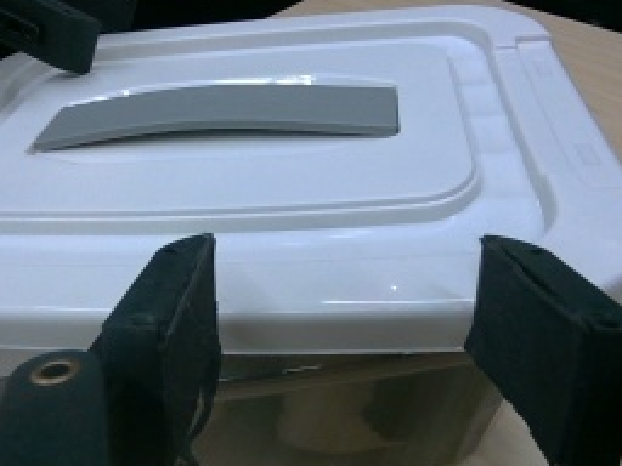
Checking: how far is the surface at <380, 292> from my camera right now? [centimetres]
11.1 cm.
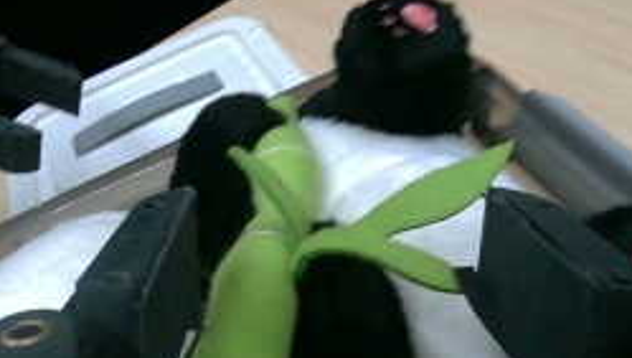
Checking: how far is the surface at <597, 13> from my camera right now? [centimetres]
41.5 cm.
